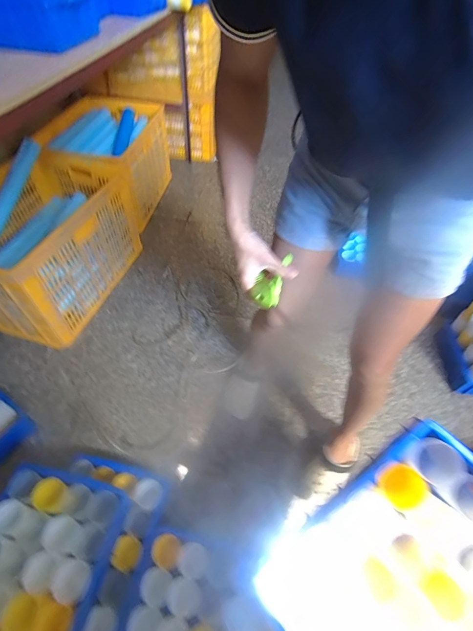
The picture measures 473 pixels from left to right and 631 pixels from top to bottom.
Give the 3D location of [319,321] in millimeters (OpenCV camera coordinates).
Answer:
(318, 22, 1175)

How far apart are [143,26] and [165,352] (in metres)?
1.217

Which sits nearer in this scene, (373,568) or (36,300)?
(373,568)

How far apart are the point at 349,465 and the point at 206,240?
1.139 metres

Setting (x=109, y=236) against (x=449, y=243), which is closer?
(x=449, y=243)

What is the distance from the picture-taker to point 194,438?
37.07 inches

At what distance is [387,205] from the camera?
42.0cm

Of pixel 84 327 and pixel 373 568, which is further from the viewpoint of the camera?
pixel 84 327

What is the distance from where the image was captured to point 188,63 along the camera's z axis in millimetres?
1545

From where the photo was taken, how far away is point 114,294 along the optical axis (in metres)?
1.281

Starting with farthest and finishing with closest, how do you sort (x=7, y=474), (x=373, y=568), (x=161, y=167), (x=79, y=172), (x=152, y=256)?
(x=161, y=167) → (x=152, y=256) → (x=79, y=172) → (x=7, y=474) → (x=373, y=568)

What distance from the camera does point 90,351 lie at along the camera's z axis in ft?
3.628

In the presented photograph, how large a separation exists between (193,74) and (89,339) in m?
1.452

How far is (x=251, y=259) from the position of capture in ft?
1.594

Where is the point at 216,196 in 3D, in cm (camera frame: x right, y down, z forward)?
(-11.5, -66.4, 170.9)

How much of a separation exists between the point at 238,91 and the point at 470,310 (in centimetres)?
102.9

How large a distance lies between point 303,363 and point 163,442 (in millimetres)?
545

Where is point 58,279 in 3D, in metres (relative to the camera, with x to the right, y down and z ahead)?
(-0.587, -0.118, 1.005)

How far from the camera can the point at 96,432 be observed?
3.183ft

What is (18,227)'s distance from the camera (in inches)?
47.92

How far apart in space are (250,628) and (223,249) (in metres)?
1.298

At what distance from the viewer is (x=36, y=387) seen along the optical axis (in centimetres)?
101.0

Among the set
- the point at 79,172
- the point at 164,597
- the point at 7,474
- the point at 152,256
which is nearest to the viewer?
the point at 164,597
